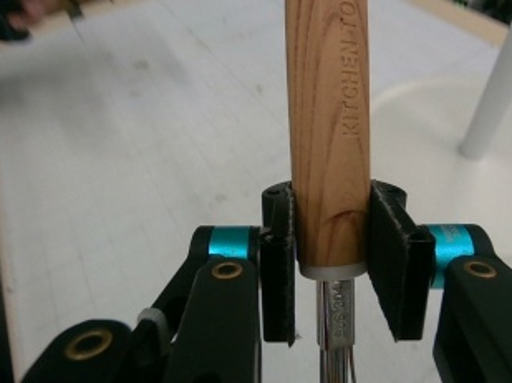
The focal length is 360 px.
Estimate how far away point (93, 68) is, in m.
0.426
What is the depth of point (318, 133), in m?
0.092
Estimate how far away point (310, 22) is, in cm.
8.7
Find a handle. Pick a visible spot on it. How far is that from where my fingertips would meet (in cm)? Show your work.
Where the fingertips would meet: pixel (321, 219), depth ≈ 11.2 cm
Handle: pixel (325, 24), depth ≈ 8.7 cm
Ahead = object depth − fingertip depth = 8.7 − 11.2 = -2.5 cm
Right of the fingertips ≈ -0.1 cm
Down from the fingertips ≈ -4.9 cm
Total distance = √(ahead² + right² + down²) = √((-2.5)² + (-0.1)² + (-4.9)²) = 5.5 cm
